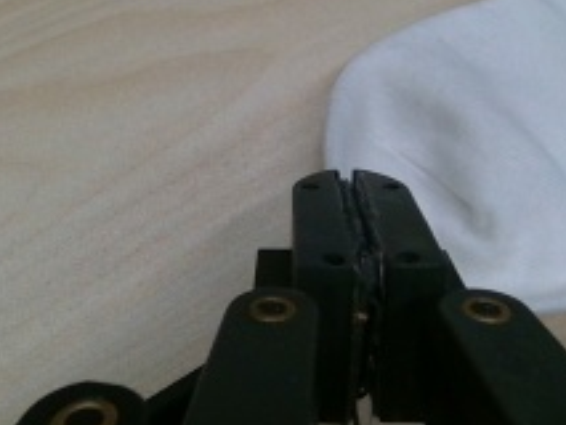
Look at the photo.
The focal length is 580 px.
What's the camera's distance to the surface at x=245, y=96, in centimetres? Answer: 13.2 centimetres.
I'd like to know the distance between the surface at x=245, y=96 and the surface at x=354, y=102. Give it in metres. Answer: 0.027 metres.
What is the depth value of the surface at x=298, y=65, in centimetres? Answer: 13.6 centimetres.
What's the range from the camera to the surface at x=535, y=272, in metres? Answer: 0.101 metres.
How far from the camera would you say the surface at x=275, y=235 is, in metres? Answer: 0.119 metres.
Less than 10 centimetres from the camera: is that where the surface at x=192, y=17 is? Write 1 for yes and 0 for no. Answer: 0
